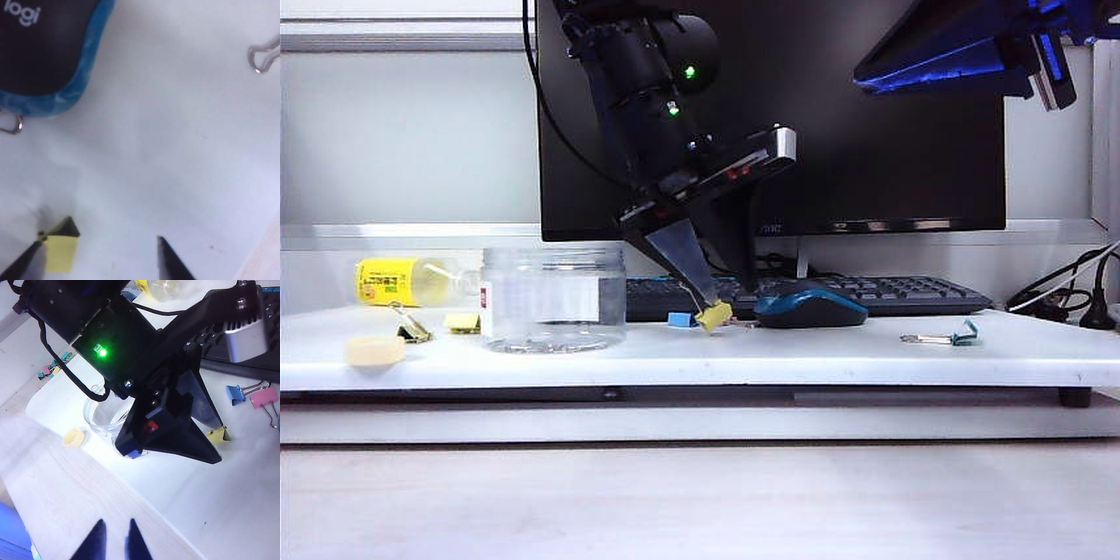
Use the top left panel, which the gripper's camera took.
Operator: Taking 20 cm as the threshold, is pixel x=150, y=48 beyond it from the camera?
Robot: No
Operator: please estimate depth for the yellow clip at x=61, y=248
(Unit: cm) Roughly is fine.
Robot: Approximately 11 cm
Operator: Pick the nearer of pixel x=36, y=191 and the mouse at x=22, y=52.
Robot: The mouse at x=22, y=52
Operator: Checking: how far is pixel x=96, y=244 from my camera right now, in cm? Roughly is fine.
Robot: Approximately 13 cm
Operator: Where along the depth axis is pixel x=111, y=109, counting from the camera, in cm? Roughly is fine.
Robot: Approximately 13 cm
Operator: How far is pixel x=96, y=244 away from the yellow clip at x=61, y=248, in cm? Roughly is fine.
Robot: Approximately 3 cm
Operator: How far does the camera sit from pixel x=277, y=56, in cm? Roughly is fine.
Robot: Approximately 16 cm
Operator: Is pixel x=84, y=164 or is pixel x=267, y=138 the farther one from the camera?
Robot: Pixel x=267, y=138
